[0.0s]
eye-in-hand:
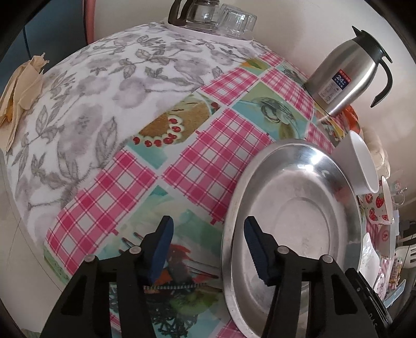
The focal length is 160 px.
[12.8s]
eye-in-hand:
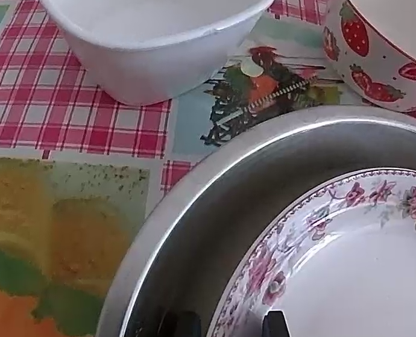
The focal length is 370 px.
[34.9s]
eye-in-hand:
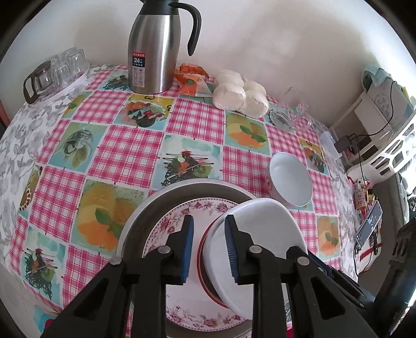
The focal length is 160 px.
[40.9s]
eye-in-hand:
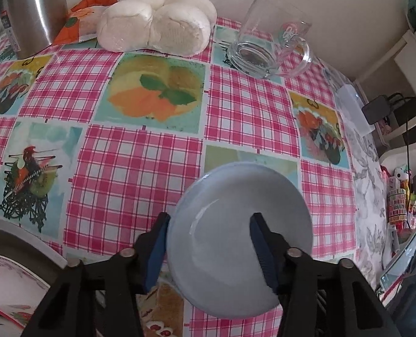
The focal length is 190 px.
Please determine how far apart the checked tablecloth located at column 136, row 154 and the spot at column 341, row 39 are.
21.0 inches.
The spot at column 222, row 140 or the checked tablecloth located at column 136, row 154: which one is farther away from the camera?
The spot at column 222, row 140.
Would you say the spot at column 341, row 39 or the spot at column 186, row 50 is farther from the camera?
The spot at column 341, row 39.
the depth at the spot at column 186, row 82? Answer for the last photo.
8.0 inches.
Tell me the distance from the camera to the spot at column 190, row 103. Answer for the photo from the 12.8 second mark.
7.9 inches.
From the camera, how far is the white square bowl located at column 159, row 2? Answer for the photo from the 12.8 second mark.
8.9 inches.
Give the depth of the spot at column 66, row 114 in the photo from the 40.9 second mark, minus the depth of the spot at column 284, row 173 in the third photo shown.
-5.7 inches.
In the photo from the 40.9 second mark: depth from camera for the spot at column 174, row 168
6.7 inches.
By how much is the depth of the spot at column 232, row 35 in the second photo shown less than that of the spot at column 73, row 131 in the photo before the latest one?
3.5 inches.
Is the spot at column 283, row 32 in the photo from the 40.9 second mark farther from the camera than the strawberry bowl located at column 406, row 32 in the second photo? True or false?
False.
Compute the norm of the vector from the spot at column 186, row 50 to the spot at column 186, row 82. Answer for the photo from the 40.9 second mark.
1.9 inches.
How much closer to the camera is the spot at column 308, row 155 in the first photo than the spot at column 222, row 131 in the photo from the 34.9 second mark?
7.0 inches.
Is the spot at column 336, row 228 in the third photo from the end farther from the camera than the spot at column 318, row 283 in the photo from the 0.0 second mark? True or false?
True.
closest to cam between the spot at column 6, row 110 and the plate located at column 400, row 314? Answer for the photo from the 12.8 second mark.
The plate located at column 400, row 314.
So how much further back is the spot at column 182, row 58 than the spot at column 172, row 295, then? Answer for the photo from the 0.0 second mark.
4.4 inches.
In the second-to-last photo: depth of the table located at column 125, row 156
10.2 inches.
